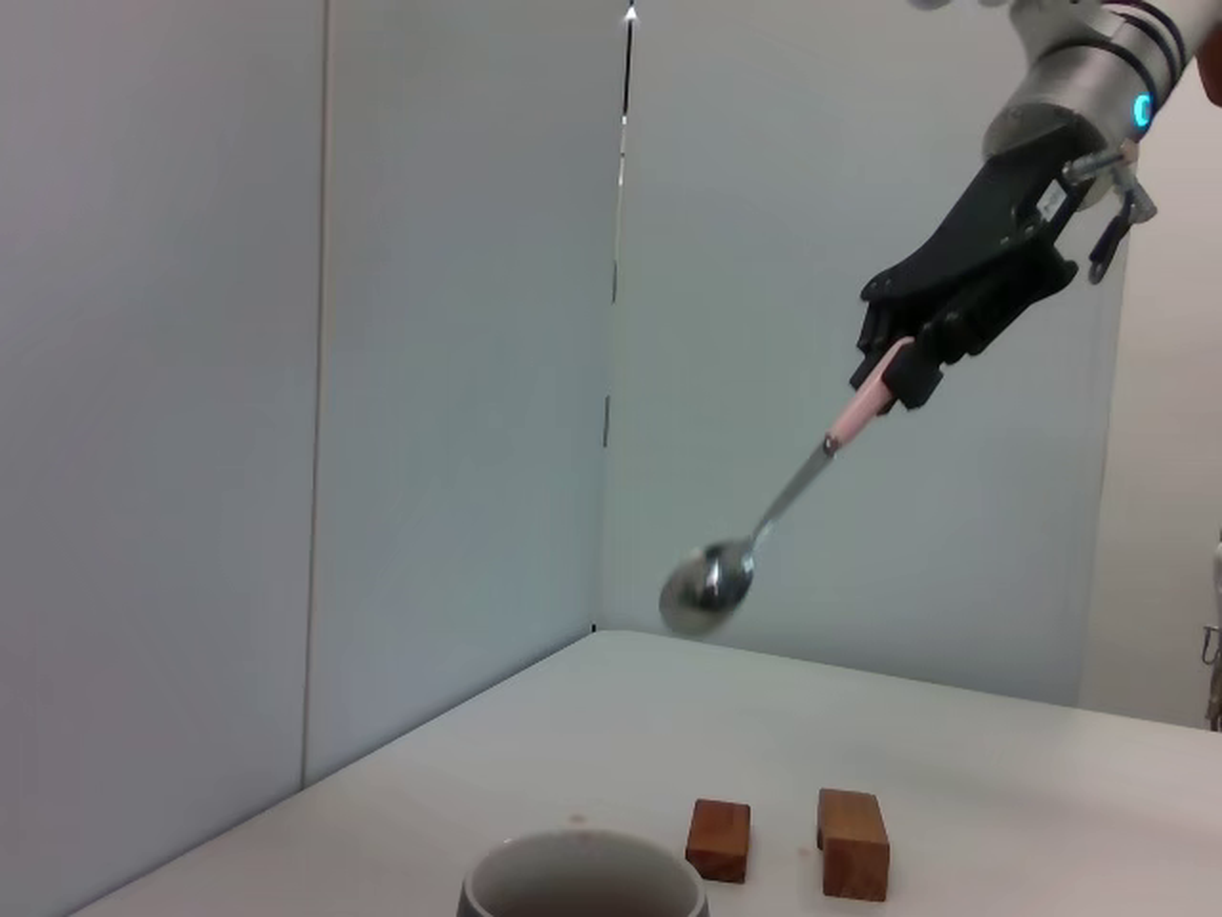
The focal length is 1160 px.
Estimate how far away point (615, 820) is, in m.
0.64
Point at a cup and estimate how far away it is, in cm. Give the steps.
Position in the image: (558, 874)
Edge pixels: (470, 873), (695, 873)
Size in pixels = 695 − 470 = 225 px
True size ≈ 7.3 cm
Depth = focal length × true size ÷ size in pixels = 1160 × 7.3 ÷ 225 = 37.6 cm
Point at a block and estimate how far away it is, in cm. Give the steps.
Position in the image: (854, 845)
Edge pixels: (818, 845), (888, 845)
Size in pixels = 888 − 818 = 70 px
True size ≈ 3.3 cm
Depth = focal length × true size ÷ size in pixels = 1160 × 3.3 ÷ 70 = 54.7 cm
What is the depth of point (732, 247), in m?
0.98
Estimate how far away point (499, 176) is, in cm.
80.4
